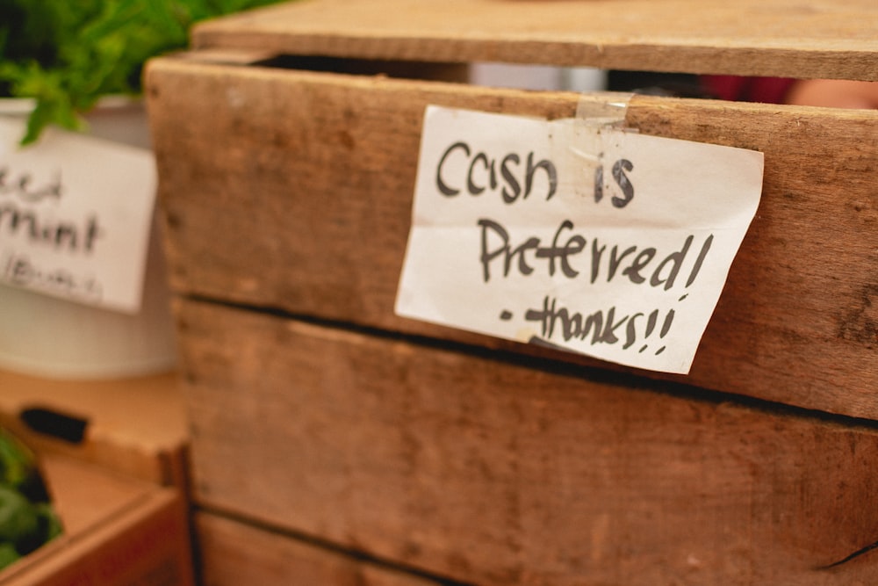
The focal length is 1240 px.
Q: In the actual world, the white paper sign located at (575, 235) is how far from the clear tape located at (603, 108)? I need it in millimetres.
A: about 49 millimeters
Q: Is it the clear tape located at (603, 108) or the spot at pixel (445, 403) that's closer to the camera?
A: the clear tape located at (603, 108)
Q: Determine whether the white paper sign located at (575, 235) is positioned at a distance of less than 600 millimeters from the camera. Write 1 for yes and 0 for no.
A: 1
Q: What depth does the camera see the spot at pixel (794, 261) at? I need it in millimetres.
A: about 445 millimeters
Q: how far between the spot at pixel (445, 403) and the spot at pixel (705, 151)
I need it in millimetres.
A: about 159 millimeters
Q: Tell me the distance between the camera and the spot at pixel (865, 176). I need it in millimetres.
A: about 428 millimeters
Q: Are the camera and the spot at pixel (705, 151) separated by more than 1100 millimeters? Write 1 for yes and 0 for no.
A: 0
